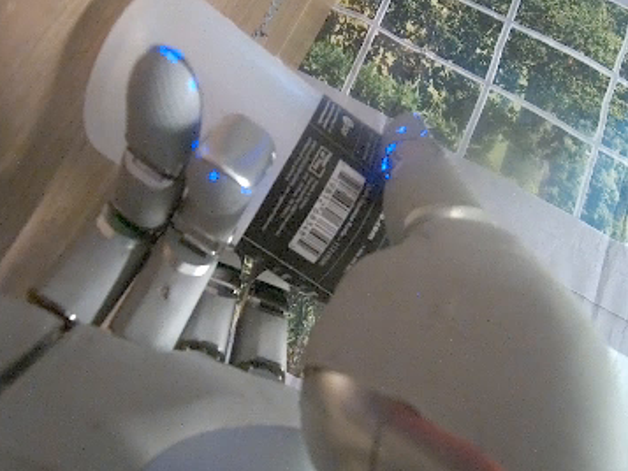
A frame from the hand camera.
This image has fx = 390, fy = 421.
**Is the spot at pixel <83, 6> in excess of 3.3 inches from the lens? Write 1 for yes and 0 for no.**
1

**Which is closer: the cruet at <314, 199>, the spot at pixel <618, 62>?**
Between the cruet at <314, 199> and the spot at pixel <618, 62>, the lens is nearest to the cruet at <314, 199>.

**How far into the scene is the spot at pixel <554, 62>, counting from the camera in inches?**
The spot at pixel <554, 62> appears at a camera distance of 27.4 inches.

